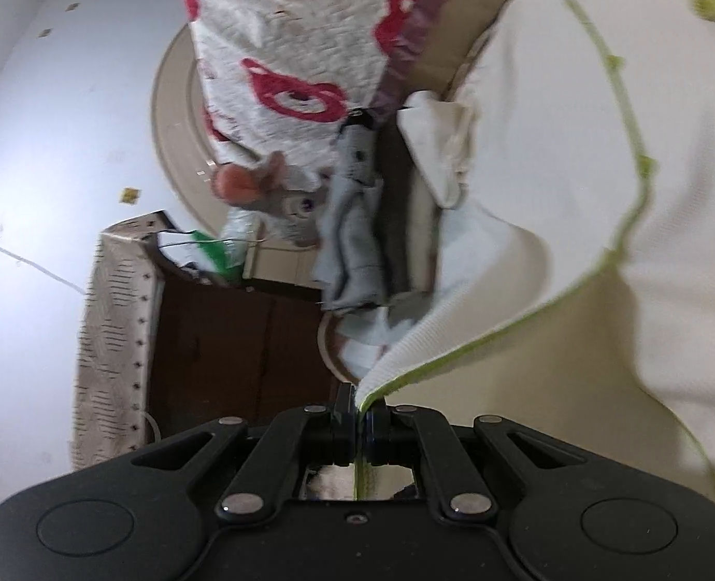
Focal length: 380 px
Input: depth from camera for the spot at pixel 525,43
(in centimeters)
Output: 34.3 centimeters
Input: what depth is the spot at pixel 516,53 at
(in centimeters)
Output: 36.7 centimeters
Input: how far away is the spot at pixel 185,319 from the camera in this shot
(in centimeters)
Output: 94.7 centimeters
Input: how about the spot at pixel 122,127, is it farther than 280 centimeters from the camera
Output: no
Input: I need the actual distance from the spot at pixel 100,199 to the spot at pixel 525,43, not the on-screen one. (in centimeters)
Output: 176.2 centimeters
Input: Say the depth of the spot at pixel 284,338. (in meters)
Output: 1.018 meters
